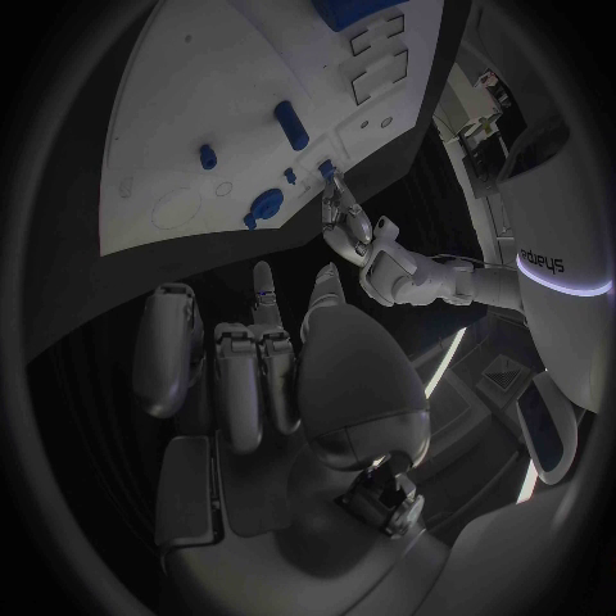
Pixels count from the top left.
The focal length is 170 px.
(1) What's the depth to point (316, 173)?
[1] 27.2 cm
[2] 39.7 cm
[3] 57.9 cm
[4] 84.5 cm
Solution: 1
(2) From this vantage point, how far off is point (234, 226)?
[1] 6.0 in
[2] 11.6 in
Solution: 2
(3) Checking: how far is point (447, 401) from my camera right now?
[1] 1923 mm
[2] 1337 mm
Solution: 1
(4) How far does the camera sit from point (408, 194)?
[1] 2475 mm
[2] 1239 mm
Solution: 2
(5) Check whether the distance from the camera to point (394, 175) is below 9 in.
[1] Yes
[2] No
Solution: 2
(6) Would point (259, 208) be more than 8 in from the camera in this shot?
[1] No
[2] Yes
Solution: 2
